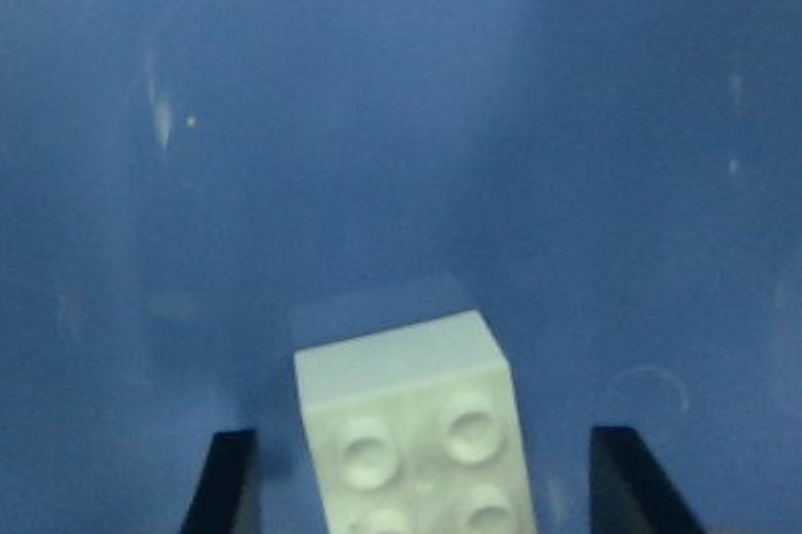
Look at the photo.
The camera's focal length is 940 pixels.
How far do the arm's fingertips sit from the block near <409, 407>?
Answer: About 0.8 inches.
